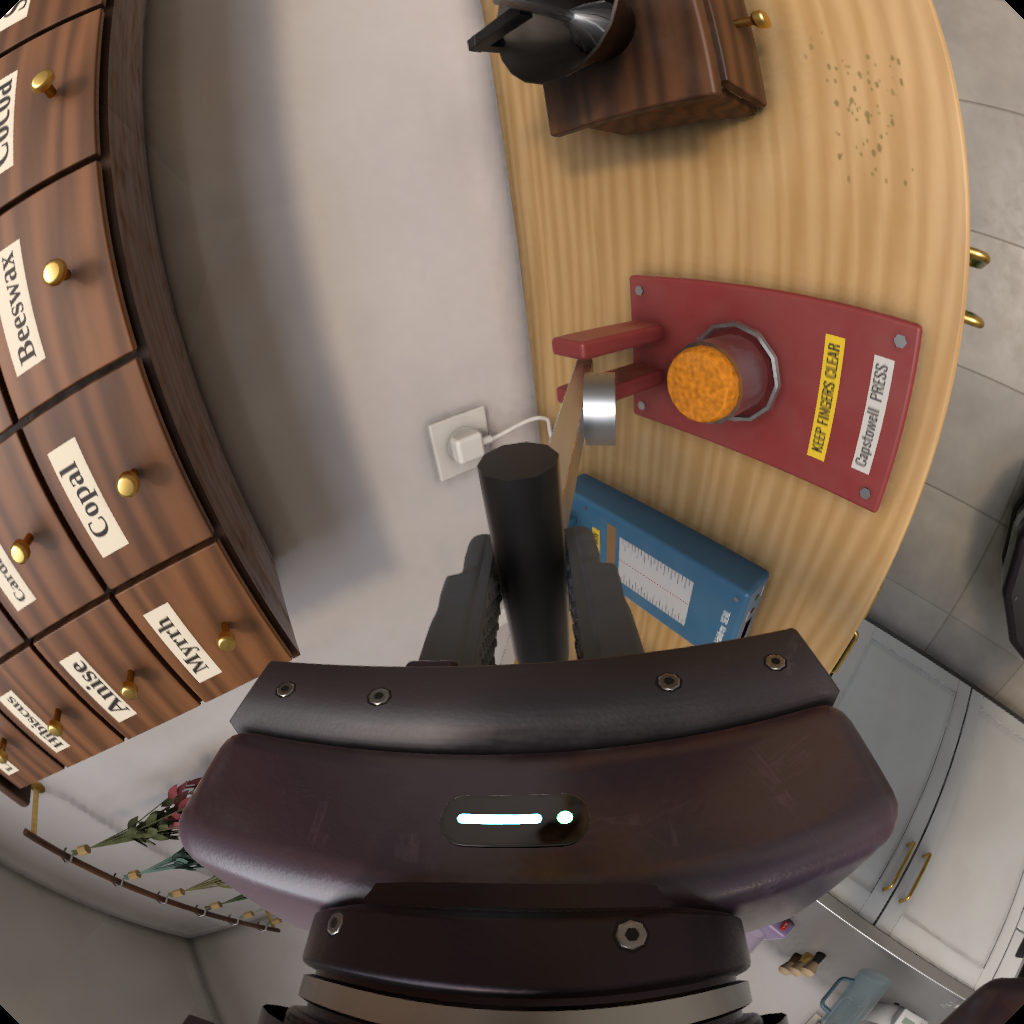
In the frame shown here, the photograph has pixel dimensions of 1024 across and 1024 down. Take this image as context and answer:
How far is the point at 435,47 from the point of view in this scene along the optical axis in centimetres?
29.0

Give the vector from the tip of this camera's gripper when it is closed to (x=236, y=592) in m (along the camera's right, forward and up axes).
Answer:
(-0.219, 0.115, -0.046)

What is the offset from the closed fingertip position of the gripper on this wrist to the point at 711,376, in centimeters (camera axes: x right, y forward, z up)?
(13.3, 10.8, 11.2)

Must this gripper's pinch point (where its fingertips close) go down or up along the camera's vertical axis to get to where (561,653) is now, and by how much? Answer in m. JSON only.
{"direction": "down", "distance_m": 0.040}

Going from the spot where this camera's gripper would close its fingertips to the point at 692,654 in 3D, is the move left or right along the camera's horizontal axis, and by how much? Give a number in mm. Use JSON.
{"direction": "right", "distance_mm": 25}

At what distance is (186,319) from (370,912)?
48.2 cm

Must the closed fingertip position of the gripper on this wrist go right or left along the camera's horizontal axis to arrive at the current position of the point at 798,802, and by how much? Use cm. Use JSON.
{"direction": "right", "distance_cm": 2.9}

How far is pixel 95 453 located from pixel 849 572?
58.8 cm

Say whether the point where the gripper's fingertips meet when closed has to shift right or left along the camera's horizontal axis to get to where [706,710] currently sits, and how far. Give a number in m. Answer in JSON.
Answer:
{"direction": "right", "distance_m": 0.023}

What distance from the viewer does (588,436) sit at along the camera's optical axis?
0.256m

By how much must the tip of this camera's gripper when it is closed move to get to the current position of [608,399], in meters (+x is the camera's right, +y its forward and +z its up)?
(0.049, 0.080, 0.082)

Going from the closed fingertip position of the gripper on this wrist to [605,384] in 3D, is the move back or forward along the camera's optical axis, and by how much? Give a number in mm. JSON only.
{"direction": "forward", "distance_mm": 83}

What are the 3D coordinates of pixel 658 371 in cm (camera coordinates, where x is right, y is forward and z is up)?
(13.8, 37.4, 13.3)

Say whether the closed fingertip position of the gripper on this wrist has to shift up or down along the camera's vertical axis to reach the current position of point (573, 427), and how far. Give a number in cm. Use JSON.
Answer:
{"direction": "up", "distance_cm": 6.1}

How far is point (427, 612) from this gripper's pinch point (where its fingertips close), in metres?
0.538

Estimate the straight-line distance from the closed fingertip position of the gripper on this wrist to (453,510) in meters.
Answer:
0.457

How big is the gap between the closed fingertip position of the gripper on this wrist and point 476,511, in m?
0.477

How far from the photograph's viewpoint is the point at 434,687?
2.79 inches

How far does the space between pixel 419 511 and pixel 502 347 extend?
0.818 feet

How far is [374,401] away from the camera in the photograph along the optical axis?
47.6 cm
